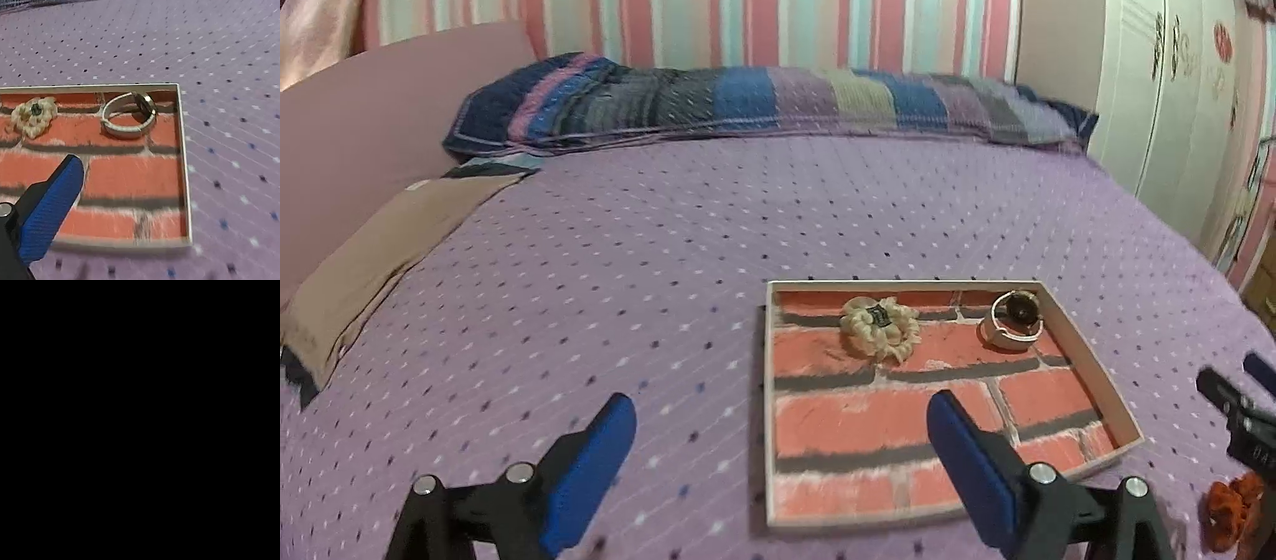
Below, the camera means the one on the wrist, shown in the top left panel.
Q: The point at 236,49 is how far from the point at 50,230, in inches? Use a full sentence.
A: Taking depth into account, the point at 50,230 and the point at 236,49 are 20 in apart.
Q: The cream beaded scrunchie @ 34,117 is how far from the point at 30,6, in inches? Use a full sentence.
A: Taking depth into account, the point at 30,6 and the cream beaded scrunchie @ 34,117 are 33 in apart.
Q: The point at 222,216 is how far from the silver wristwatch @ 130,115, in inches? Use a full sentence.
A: Taking depth into account, the silver wristwatch @ 130,115 and the point at 222,216 are 8 in apart.
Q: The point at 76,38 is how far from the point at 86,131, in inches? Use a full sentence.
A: Taking depth into account, the point at 86,131 and the point at 76,38 are 14 in apart.
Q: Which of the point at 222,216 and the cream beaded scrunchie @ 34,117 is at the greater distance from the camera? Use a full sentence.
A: Checking the point at 222,216 against the cream beaded scrunchie @ 34,117, the farther from the camera turns out to be the cream beaded scrunchie @ 34,117.
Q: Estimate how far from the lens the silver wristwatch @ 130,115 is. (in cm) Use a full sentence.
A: Along the camera's viewing axis, the silver wristwatch @ 130,115 is 37 cm out.
